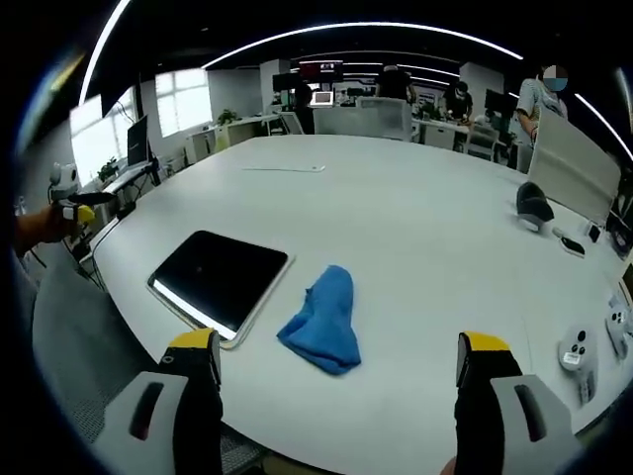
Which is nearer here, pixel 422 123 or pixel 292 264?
pixel 292 264

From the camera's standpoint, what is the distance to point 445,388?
0.463 feet

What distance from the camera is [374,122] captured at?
4.171 feet

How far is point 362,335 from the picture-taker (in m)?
0.201

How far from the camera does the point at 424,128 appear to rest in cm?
232.4

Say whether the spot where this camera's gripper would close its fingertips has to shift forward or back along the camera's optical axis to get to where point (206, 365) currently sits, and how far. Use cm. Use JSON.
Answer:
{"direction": "back", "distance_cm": 6.2}

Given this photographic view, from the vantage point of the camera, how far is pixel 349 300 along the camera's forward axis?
0.728 ft

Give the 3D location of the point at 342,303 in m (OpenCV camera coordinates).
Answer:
(0.017, 0.066, 0.214)

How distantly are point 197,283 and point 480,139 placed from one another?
11.051ft

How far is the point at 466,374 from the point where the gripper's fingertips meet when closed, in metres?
0.083

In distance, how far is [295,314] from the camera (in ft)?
0.732

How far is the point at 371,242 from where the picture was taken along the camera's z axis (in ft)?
1.047

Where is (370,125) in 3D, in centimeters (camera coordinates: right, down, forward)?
(30.8, -81.5, 128.4)

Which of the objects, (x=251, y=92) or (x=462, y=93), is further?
(x=251, y=92)

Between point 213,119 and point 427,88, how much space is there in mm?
4962

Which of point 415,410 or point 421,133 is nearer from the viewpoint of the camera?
point 415,410

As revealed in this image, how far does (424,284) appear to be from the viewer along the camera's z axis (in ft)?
0.817

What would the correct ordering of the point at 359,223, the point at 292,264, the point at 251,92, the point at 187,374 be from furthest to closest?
the point at 251,92 → the point at 359,223 → the point at 292,264 → the point at 187,374

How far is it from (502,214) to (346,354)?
51.2 centimetres

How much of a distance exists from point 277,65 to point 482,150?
5.373 meters

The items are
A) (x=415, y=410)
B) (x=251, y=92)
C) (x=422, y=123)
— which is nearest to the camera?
(x=415, y=410)

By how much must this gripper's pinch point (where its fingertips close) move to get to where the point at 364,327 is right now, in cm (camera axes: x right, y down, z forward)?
(3.0, 3.8, 8.1)

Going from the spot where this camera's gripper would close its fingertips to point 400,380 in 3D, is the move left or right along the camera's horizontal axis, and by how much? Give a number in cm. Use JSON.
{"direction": "right", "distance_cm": 5.9}

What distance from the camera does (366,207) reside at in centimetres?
40.7

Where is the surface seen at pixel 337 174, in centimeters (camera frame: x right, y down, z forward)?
(3.1, -18.3, 55.5)

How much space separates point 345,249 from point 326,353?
0.166 meters

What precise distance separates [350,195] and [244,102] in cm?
583.8
